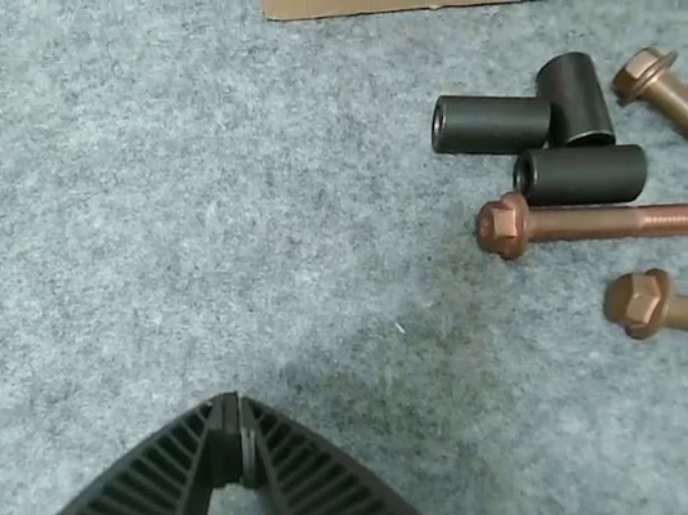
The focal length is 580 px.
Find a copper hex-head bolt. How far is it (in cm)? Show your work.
Position in the image: (643, 303)
Opposite edges: (640, 273), (652, 334)
Span in the image = √((652 - 640)² + (334 - 273)²) = 62 px
Physical span ≈ 1.8 cm
Depth = focal length · physical span / span in the image = 580 · 1.8 / 62 = 16.8 cm
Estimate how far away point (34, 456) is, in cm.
17.0
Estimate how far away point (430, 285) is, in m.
0.18
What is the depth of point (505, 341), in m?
0.17
